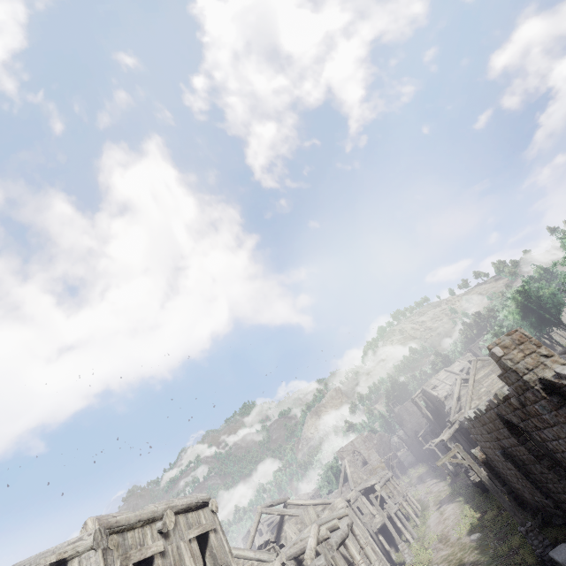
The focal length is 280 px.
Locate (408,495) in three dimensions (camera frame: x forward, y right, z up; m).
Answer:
(37.38, 16.53, -28.09)

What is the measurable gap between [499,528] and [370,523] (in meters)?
14.3

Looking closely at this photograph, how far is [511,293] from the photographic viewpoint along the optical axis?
35062 mm

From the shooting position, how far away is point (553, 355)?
884 cm

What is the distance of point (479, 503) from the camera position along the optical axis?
77.3 ft

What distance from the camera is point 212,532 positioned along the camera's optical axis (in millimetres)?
8781

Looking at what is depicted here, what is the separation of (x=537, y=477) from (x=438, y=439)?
1725cm

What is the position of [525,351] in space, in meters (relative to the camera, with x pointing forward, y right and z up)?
(9.09, 7.79, -2.20)

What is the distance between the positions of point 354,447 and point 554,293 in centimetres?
3796

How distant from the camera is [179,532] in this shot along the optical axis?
25.8 ft

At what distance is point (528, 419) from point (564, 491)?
4.62m

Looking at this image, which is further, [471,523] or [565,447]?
[471,523]

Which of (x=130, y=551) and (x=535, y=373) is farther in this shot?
(x=535, y=373)

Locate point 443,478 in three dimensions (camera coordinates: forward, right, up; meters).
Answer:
(42.81, 24.28, -29.63)

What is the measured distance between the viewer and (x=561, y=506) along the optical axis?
42.0 feet

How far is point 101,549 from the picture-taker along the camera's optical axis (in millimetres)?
5910

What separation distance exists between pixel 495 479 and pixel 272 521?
4196cm

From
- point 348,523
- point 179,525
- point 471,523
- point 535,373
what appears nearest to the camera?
point 179,525

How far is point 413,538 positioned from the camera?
2719 centimetres

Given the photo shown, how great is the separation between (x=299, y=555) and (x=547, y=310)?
1420 inches

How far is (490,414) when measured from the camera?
1327cm

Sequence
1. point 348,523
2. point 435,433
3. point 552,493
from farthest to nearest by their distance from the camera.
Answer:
point 435,433, point 348,523, point 552,493

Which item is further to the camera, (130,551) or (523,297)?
(523,297)
